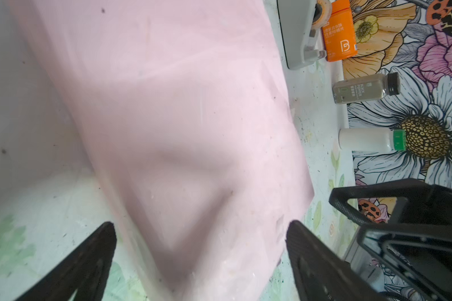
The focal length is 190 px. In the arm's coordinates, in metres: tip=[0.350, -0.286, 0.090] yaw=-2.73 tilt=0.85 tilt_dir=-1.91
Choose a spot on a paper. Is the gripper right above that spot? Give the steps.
Paper: pixel (173, 93)
Where the gripper would land: (140, 201)
Error right in the image ≈ -0.017 m, ignoring height (the point only appears right of the landing spot because of the viewpoint)
Error up in the image ≈ 0.064 m
Image right, in the arm's axes = (cos(yaw), sin(yaw)) = (cos(-2.73), sin(-2.73)) = (-0.916, -0.400)
Image up, in the arm's axes = (-sin(yaw), cos(yaw)) = (0.400, -0.916)
Move = error right × image right + error up × image up = -0.017 × (-0.916, -0.400) + 0.064 × (0.400, -0.916) = (0.041, -0.052) m
Target = tip + move = (0.350, -0.286) + (0.041, -0.052) = (0.391, -0.338) m
Length of the move = √(0.041² + (-0.052)²) = 0.066 m
Lined up (within 0.02 m)? 0.066 ≥ 0.02, so no
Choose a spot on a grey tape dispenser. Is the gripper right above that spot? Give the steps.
Grey tape dispenser: pixel (302, 22)
Where the gripper would land: (140, 201)
Error right in the image ≈ 0.227 m
Error up in the image ≈ 0.216 m
Image right, in the arm's axes = (cos(yaw), sin(yaw)) = (cos(-2.73), sin(-2.73)) = (-0.916, -0.400)
Image up, in the arm's axes = (-sin(yaw), cos(yaw)) = (0.400, -0.916)
Move = error right × image right + error up × image up = 0.227 × (-0.916, -0.400) + 0.216 × (0.400, -0.916) = (-0.122, -0.289) m
Target = tip + move = (0.350, -0.286) + (-0.122, -0.289) = (0.228, -0.575) m
Length of the move = √((-0.122)² + (-0.289)²) = 0.314 m
Lined up (within 0.02 m)? 0.314 ≥ 0.02, so no
